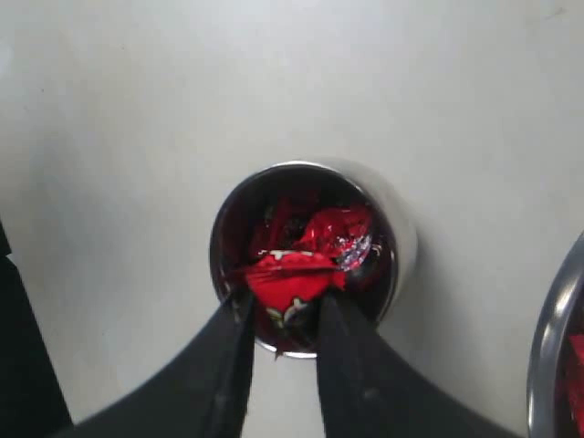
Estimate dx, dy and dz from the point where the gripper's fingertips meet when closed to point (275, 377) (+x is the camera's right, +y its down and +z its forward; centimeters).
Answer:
(-0.8, 6.0, 11.4)

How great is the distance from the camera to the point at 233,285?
0.522ft

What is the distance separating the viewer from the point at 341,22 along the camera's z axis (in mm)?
222

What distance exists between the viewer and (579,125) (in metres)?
0.19

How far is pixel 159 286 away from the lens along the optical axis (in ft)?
0.84

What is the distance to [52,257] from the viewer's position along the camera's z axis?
28.1 cm

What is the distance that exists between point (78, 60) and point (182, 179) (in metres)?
0.10

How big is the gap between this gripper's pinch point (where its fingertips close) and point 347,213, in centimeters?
6.1

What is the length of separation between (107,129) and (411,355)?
8.20 inches

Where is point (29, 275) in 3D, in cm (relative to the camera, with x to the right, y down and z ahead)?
(-16.5, 4.8, 28.7)

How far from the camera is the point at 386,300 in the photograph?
0.14 meters

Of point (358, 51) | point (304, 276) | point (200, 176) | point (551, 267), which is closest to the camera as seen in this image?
point (304, 276)

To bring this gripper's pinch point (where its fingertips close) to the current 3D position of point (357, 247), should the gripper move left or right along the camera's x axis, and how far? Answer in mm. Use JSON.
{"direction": "right", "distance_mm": 25}

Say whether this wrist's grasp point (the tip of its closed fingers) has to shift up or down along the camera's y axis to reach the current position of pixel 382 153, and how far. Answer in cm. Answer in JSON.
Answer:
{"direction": "up", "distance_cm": 5.4}

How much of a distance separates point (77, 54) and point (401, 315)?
238mm

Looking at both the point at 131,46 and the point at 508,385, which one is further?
the point at 131,46

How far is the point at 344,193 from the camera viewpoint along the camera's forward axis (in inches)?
6.72

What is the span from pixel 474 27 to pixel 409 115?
0.152 feet

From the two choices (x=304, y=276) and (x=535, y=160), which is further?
(x=535, y=160)

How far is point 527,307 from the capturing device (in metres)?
0.20

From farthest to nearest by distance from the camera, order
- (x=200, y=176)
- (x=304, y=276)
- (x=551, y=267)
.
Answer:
(x=200, y=176), (x=551, y=267), (x=304, y=276)

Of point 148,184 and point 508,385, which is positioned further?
point 148,184

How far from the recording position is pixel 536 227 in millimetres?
195

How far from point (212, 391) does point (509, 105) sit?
182 mm

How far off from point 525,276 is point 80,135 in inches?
9.89

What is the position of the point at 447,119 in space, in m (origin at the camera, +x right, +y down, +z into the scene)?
(0.071, -0.037, 0.206)

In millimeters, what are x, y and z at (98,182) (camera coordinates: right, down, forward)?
(-115, -10, 269)
